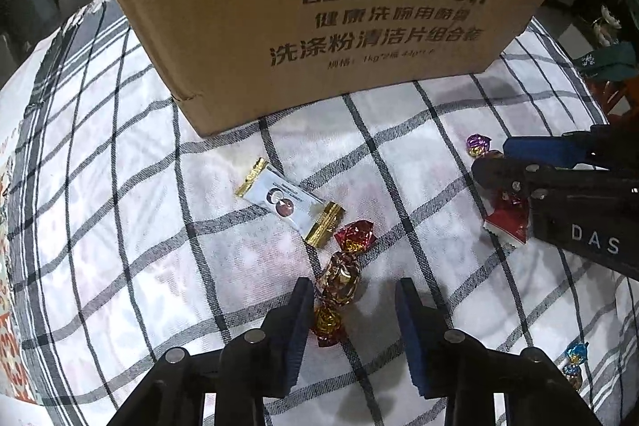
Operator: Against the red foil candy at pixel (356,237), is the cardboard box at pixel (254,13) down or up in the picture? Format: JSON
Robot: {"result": "up"}
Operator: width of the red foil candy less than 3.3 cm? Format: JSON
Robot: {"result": true}
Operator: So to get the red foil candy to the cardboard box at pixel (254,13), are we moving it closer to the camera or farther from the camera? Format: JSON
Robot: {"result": "closer"}
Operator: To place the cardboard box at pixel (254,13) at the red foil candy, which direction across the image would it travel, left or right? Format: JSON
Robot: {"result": "right"}
